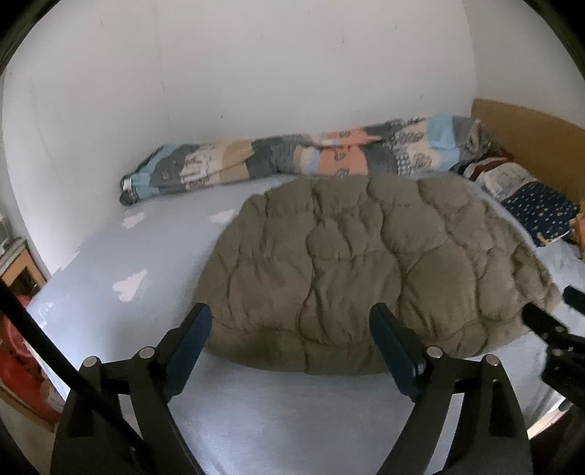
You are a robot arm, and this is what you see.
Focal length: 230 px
Of pixel (245, 120) and pixel (270, 196), the more distant from the viewpoint is pixel (245, 120).
Measured from the camera, the large olive-brown quilted puffer jacket @ (365, 263) is 0.233 m away.
Of the pale blue bed sheet @ (146, 255) and pixel (430, 296), the lower depth value goes to pixel (430, 296).
In this image, the depth of pixel (247, 174) is roughly 0.806 m.
